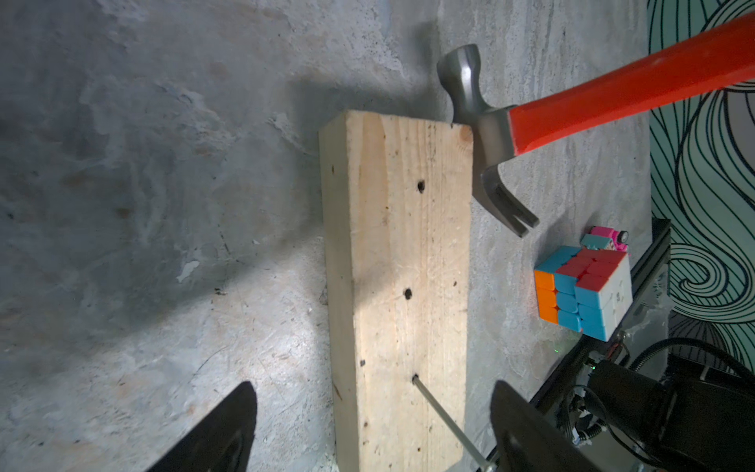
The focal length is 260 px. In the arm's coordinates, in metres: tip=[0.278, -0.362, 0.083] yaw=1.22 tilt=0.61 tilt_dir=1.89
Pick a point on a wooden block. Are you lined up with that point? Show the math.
Wooden block: at (392, 245)
Spot straight below the gripper: (314, 319)
Offset right in the image ≈ 0.028 m
Offset up in the image ≈ 0.044 m
Image right, in the arm's axes = (cos(yaw), sin(yaw)) = (cos(1.22), sin(1.22)) = (0.344, 0.939)
Image up, in the arm's axes = (-sin(yaw), cos(yaw)) = (-0.939, 0.344)
Move = offset right · image right + offset up · image up = 0.028 · (0.344, 0.939) + 0.044 · (-0.939, 0.344) = (-0.032, 0.041) m
New position = tip + move = (0.278, -0.362) + (-0.032, 0.041) = (0.246, -0.321) m
Distance to move = √((-0.032)² + 0.041²) = 0.052 m
Lined up (within 0.02 m)? 0.052 ≥ 0.02, so no
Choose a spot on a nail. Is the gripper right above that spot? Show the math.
Nail: at (445, 417)
Spot straight below the gripper: (314, 319)
Offset right in the image ≈ 0.049 m
Offset up in the image ≈ -0.036 m
Image right, in the arm's axes = (cos(yaw), sin(yaw)) = (cos(1.22), sin(1.22)) = (0.344, 0.939)
Image up, in the arm's axes = (-sin(yaw), cos(yaw)) = (-0.939, 0.344)
Move = offset right · image right + offset up · image up = 0.049 · (0.344, 0.939) + (-0.036) · (-0.939, 0.344) = (0.051, 0.034) m
New position = tip + move = (0.278, -0.362) + (0.051, 0.034) = (0.329, -0.328) m
Distance to move = √(0.051² + 0.034²) = 0.061 m
Lined up (within 0.02 m)? 0.061 ≥ 0.02, so no
